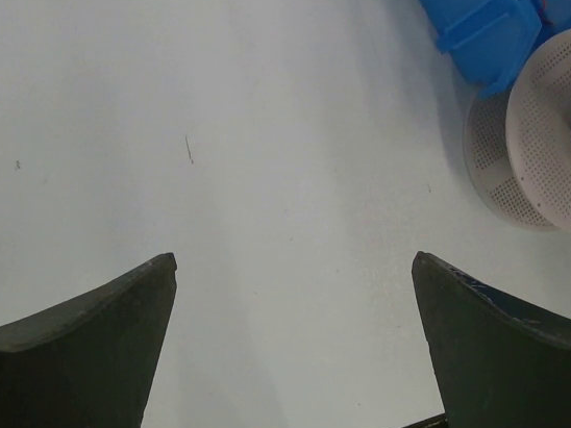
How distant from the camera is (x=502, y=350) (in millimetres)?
83

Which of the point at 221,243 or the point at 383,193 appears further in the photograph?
the point at 383,193

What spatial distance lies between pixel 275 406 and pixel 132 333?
0.315m

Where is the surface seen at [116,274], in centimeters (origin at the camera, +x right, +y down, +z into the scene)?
(-14.7, 5.2, 35.7)

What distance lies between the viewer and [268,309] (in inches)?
15.09

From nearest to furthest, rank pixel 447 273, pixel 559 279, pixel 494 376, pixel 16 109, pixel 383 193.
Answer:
1. pixel 494 376
2. pixel 447 273
3. pixel 16 109
4. pixel 383 193
5. pixel 559 279

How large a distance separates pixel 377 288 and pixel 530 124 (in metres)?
0.209

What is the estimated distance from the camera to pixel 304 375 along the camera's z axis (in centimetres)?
39.1

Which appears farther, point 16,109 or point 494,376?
point 16,109

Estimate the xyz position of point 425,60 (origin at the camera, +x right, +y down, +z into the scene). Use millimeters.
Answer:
(144, -157, 411)

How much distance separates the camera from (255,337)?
0.381 meters

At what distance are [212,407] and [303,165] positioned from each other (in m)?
0.240

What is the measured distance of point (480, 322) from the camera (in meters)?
0.093

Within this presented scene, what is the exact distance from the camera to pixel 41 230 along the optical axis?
345 mm

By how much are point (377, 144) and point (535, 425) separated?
35.0cm

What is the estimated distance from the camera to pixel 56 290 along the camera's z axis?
0.348 m

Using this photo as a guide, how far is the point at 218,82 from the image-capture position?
1.216ft

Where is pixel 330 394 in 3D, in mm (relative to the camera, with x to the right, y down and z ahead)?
(44, 177, 397)

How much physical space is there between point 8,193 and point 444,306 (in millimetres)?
356

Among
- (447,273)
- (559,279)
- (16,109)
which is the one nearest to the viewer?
(447,273)

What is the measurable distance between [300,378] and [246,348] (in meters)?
0.062

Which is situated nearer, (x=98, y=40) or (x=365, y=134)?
(x=98, y=40)

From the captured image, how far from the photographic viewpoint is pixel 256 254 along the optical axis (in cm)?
38.0
